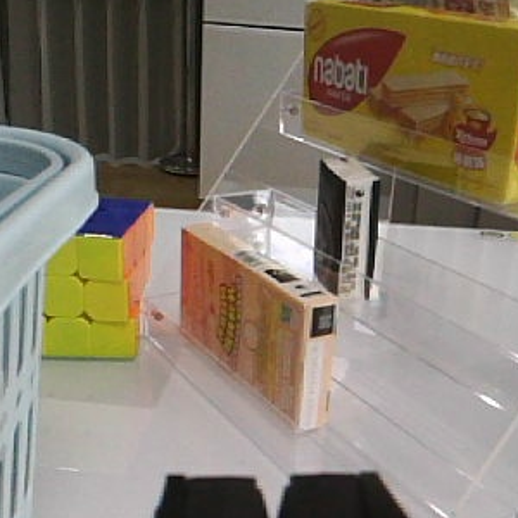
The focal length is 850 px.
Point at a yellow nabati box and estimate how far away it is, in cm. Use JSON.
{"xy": [453, 99], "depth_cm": 47.2}
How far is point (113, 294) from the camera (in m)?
0.566
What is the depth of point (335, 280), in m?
0.510
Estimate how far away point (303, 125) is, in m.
0.591
